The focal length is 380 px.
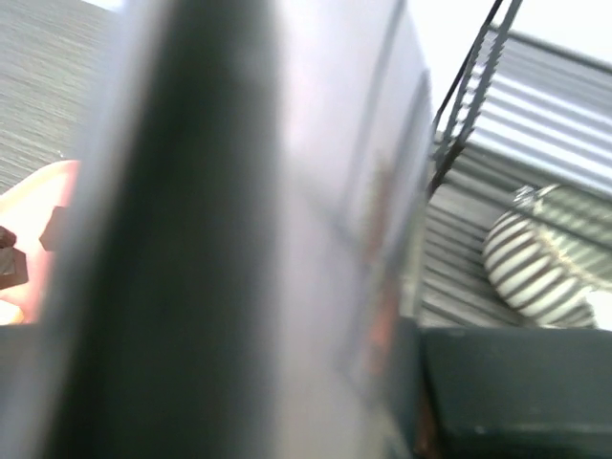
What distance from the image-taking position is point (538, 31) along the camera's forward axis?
14.02 inches

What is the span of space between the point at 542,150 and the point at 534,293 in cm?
23.7

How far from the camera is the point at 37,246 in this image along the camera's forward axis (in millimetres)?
289

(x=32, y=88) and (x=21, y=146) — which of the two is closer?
(x=21, y=146)

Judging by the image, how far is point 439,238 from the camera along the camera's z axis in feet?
1.13

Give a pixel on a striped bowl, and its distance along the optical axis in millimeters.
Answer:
[536,262], 253 millimeters

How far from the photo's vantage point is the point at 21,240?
0.946ft

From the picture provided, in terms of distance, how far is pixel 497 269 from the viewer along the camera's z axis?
28.3 cm

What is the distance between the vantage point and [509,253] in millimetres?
272

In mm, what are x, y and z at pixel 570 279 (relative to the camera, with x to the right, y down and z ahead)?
(171, 33, 241)

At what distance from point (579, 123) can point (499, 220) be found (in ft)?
0.66

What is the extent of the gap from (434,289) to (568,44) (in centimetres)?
27.2

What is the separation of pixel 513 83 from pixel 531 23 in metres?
0.06

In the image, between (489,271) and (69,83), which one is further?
(69,83)

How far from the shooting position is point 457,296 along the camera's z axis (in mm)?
314

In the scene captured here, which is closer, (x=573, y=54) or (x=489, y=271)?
(x=489, y=271)

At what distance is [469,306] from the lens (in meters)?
0.31

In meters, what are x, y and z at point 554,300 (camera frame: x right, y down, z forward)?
(0.168, 0.049, 0.252)
